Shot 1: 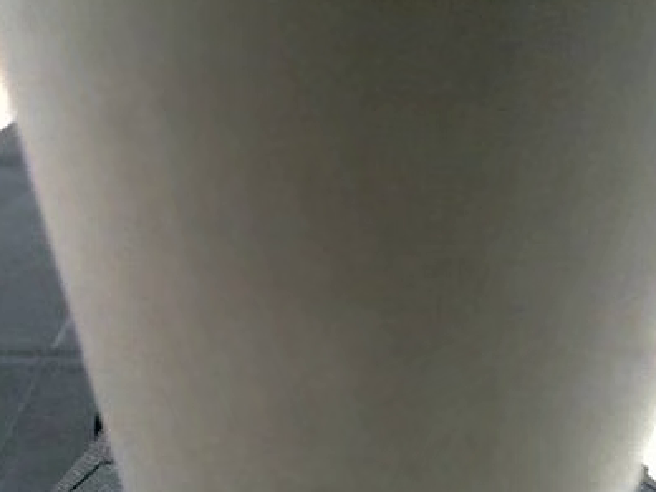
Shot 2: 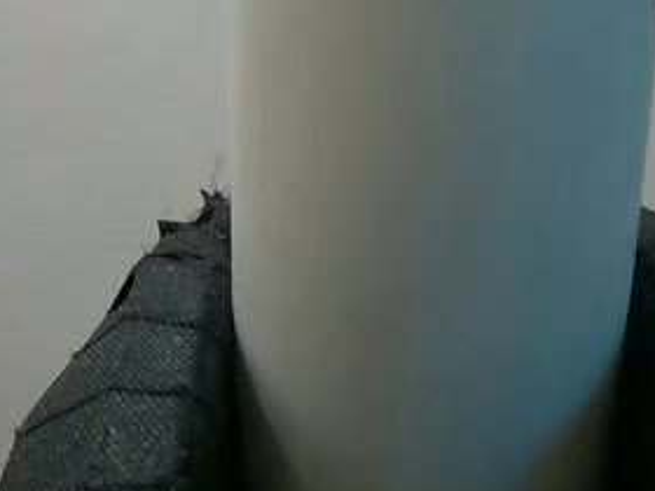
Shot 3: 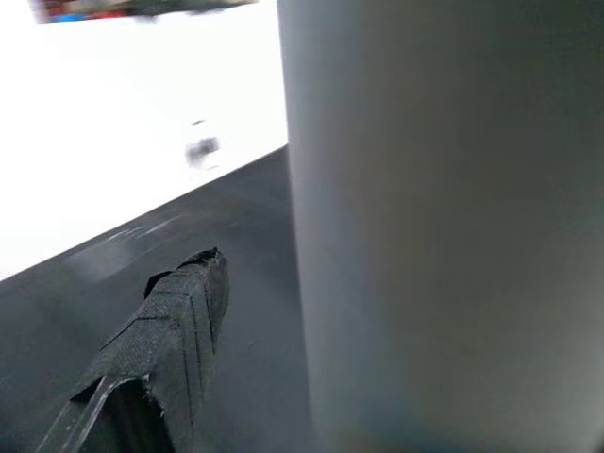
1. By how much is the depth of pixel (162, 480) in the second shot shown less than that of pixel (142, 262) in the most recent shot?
256 millimeters
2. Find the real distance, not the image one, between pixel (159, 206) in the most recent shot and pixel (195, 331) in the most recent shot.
357 millimeters
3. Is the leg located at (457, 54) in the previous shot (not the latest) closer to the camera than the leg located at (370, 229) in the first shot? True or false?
False
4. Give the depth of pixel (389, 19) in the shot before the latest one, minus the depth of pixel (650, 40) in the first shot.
22 millimeters
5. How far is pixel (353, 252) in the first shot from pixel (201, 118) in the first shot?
12 millimeters
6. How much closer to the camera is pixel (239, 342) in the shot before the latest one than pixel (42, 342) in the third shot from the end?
253 millimeters
